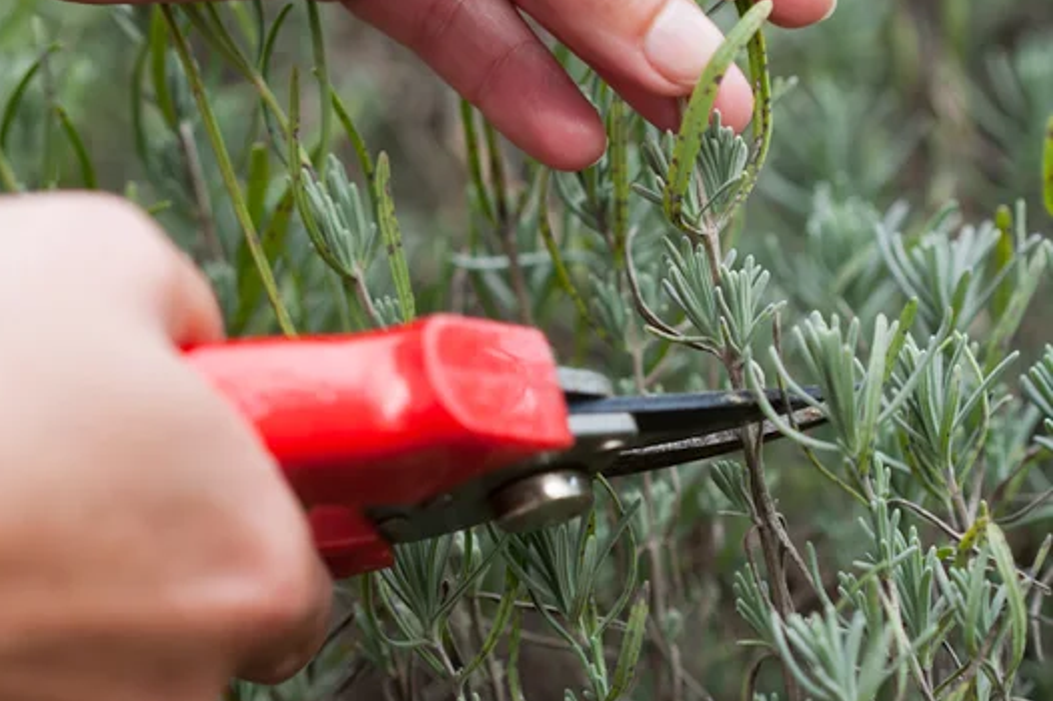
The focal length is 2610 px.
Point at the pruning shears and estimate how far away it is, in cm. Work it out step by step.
Position in the image: (463, 429)
Opposite edges: (211, 381), (817, 423)
Size in the image = √((817 - 211)² + (423 - 381)²) = 607 px
Actual size ≈ 11.5 cm
Depth = focal length · actual size / size in the image = 2610 · 11.5 / 607 = 49.4 cm
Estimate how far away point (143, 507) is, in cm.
46.8
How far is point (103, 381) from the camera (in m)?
0.46
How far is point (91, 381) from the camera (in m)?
0.46
